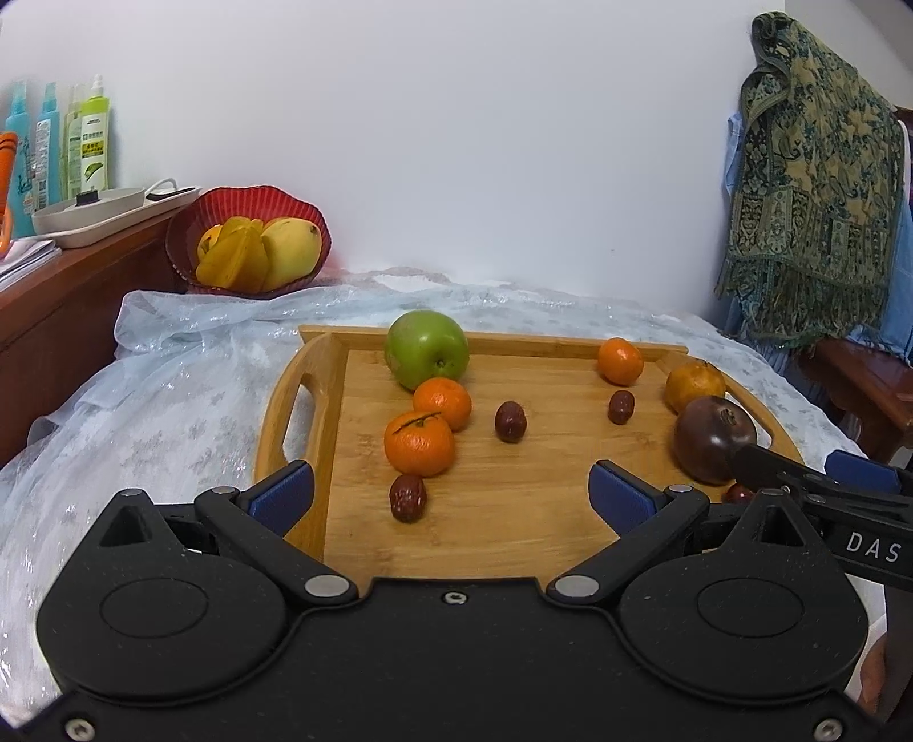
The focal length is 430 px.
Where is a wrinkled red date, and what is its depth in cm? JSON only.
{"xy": [407, 498], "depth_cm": 20.2}
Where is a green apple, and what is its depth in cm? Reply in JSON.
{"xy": [427, 350], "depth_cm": 28.0}
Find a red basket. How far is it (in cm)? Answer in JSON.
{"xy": [188, 229], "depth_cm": 45.3}
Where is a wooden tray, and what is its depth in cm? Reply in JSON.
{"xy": [514, 531], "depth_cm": 20.9}
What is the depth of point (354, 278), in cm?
57.9
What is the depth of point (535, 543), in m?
0.204
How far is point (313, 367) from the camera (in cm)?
28.1
